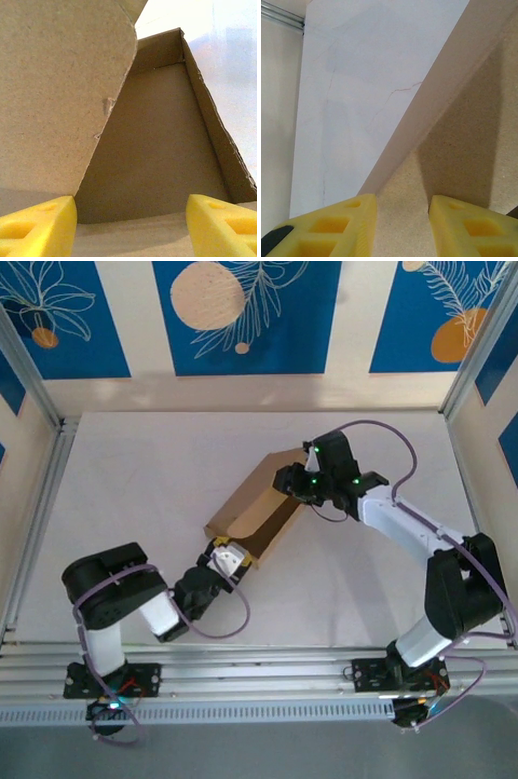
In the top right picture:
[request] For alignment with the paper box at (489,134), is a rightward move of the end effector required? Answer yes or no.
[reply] yes
